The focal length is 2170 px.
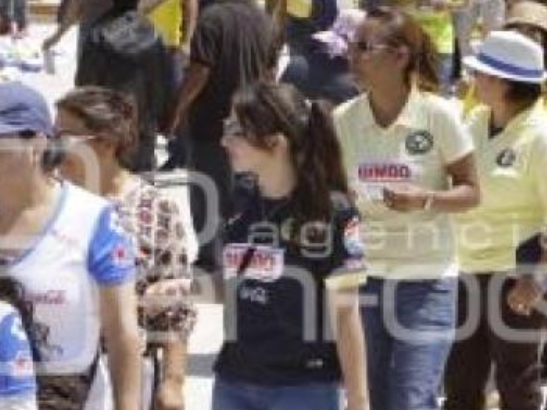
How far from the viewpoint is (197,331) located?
991 cm

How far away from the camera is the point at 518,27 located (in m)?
7.71

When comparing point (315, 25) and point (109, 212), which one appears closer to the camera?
point (109, 212)

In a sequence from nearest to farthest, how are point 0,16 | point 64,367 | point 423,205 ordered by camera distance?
point 64,367
point 423,205
point 0,16

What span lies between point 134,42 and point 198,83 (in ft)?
1.99

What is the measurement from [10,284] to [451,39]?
9279 millimetres

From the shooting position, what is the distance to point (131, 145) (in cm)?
554

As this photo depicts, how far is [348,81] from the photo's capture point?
1055 cm

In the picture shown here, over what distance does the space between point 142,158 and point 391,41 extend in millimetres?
3941

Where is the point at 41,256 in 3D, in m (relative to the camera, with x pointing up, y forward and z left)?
(-0.11, 4.76, 0.51)

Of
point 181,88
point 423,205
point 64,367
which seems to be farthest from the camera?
point 181,88

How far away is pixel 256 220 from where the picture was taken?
5411 millimetres

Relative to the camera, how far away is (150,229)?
547cm

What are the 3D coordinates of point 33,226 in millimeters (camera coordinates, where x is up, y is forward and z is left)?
(-48, 4773, 529)

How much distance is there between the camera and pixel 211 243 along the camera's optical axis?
36.0 ft

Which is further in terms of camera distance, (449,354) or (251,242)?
(449,354)

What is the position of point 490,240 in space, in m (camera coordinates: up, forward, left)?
(-0.12, 7.22, -0.72)

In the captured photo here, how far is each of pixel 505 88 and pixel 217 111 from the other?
3390 millimetres

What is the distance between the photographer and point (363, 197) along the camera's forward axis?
6466mm

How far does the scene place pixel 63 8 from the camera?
13.2 metres

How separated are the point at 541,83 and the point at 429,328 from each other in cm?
116

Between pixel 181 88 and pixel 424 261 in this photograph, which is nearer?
pixel 424 261

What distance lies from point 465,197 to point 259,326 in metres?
1.23
